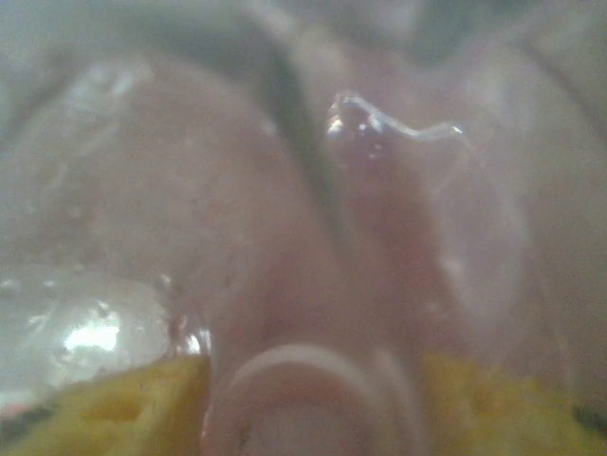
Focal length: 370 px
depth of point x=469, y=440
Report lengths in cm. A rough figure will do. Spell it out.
Five centimetres.
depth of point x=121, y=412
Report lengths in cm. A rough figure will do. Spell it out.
Seven centimetres.
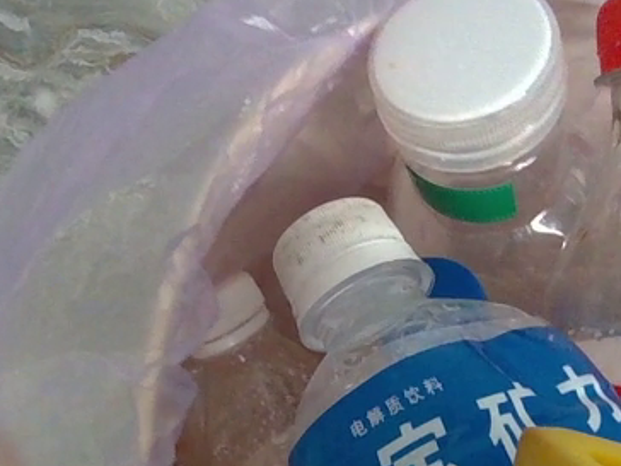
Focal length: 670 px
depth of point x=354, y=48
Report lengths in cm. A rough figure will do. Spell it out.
Fourteen centimetres.
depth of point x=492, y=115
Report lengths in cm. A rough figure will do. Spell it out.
Thirteen centimetres.
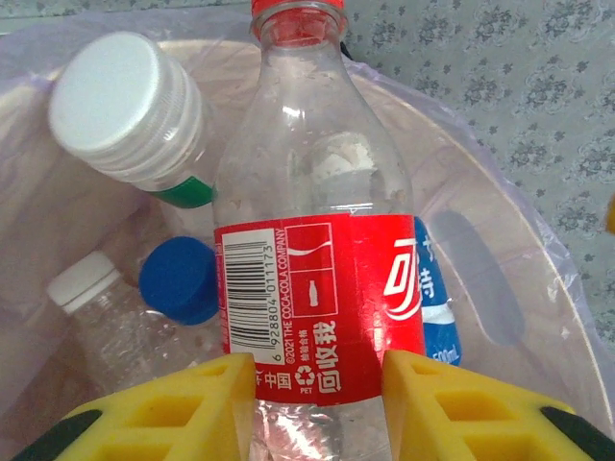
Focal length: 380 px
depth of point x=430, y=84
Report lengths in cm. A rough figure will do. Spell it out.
Fifty-eight centimetres.
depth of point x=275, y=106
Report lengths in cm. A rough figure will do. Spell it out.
Eleven centimetres.
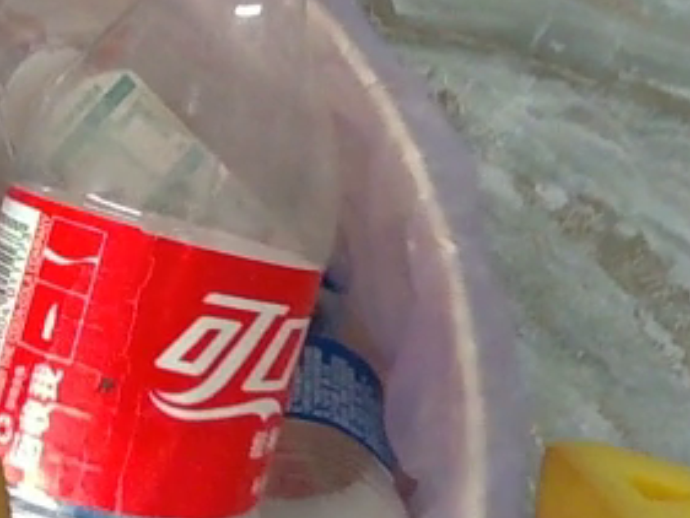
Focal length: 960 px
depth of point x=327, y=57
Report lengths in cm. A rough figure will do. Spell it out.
Eighteen centimetres.
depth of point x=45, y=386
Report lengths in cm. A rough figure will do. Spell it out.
Sixteen centimetres.
